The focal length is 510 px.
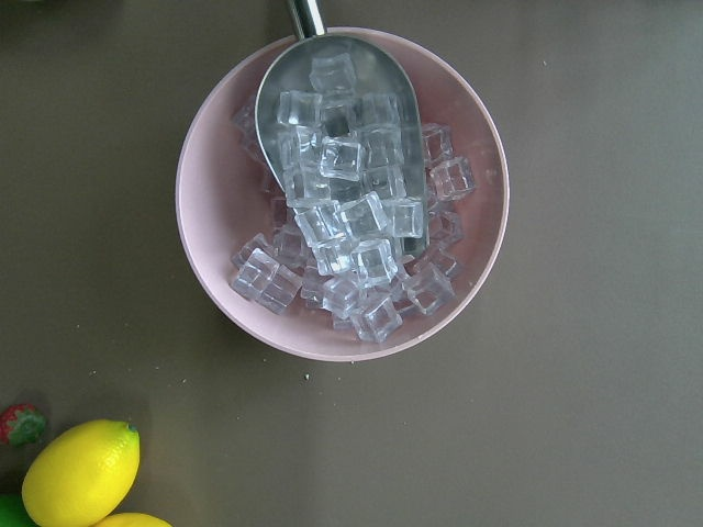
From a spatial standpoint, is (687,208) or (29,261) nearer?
(687,208)

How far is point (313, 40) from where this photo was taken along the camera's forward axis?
28.3 cm

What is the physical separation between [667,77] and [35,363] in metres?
0.545

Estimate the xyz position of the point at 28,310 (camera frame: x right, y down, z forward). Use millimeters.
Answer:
(-264, 39, 412)

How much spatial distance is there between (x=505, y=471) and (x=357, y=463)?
0.114m

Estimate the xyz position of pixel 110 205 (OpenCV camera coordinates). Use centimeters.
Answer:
(-19.5, -4.5, 40.9)

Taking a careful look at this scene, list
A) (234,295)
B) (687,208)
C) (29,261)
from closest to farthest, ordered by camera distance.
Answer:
(234,295) < (687,208) < (29,261)

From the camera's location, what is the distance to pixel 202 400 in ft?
1.323

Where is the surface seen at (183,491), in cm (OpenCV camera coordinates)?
(-13.4, 18.3, 40.3)

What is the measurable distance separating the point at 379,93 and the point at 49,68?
11.37 inches

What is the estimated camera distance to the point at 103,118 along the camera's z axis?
0.410m

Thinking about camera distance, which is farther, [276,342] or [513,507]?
[513,507]

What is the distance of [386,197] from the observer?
0.307 metres

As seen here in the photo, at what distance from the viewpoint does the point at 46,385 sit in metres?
0.410

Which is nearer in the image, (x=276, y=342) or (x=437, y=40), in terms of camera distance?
(x=276, y=342)

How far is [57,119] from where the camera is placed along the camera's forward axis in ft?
1.351

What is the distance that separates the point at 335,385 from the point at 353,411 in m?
0.024

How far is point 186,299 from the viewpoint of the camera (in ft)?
1.328

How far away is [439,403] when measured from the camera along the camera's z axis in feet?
1.289

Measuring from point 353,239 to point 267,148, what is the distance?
0.076m

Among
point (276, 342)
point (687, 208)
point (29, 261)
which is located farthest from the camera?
point (29, 261)

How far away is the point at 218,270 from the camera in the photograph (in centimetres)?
32.8

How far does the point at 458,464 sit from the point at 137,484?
0.255 m
